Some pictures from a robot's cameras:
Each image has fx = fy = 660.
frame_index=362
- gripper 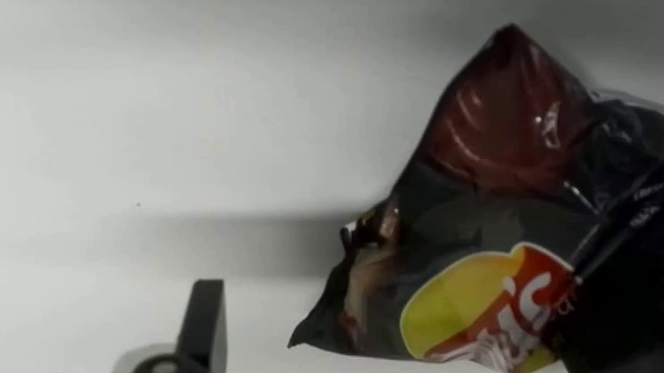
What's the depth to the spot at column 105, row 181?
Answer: 204 millimetres.
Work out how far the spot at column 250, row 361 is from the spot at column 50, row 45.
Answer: 153 millimetres.
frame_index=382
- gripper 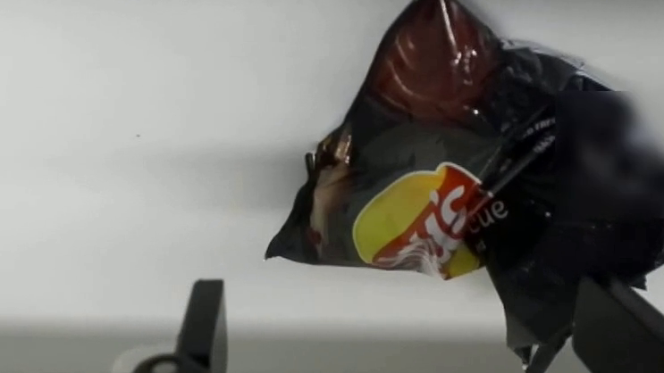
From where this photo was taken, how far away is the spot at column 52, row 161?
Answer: 256 millimetres.
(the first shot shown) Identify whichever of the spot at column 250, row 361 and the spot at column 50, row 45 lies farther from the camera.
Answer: The spot at column 250, row 361.
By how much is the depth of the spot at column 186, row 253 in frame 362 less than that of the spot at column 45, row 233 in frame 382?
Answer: 64 millimetres.
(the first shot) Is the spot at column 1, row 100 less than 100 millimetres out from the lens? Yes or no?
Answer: No.
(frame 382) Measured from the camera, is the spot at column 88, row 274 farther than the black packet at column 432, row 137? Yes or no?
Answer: Yes.
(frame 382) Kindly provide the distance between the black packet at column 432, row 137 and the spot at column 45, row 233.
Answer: 192 millimetres.
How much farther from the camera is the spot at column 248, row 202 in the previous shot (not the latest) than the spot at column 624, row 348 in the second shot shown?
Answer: 68 millimetres.
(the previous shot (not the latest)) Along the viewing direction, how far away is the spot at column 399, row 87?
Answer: 179 millimetres.
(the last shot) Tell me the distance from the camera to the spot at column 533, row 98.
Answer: 182 millimetres.
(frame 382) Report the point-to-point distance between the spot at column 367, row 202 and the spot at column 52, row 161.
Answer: 137 millimetres.
